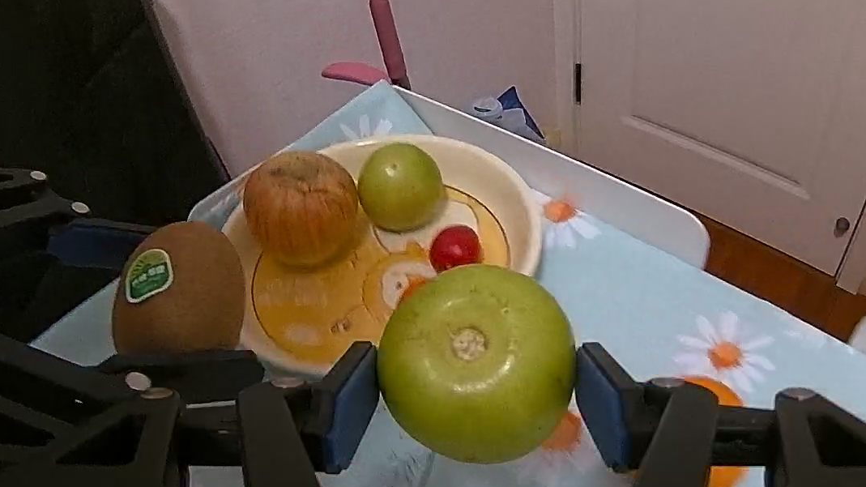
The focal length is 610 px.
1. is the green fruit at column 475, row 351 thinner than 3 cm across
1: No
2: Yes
1: No
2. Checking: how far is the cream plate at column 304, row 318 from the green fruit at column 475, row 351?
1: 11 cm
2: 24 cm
2: 24 cm
